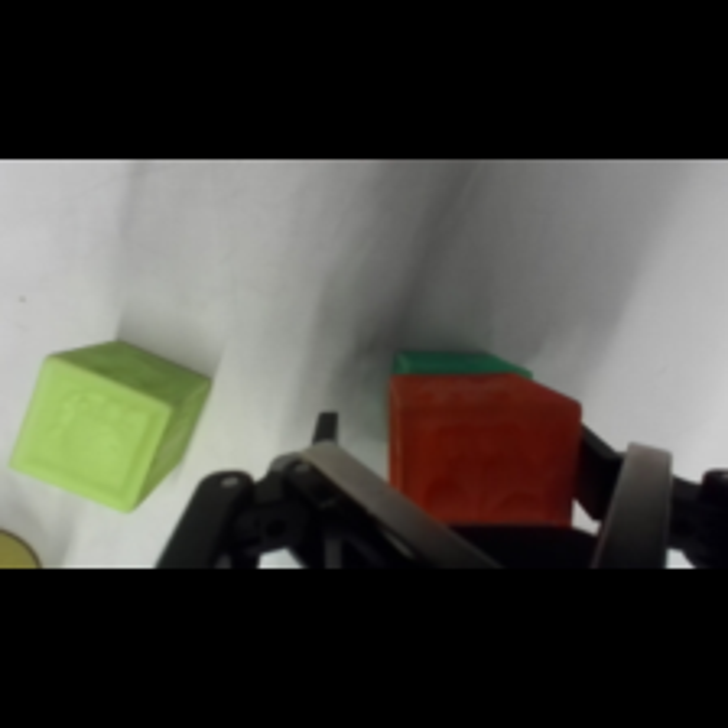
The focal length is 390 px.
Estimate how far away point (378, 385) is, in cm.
21.8
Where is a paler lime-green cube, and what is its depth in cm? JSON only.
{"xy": [108, 424], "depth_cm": 16.8}
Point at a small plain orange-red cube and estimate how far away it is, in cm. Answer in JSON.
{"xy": [502, 450], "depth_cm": 12.2}
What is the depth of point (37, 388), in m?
0.164
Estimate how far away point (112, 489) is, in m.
0.172
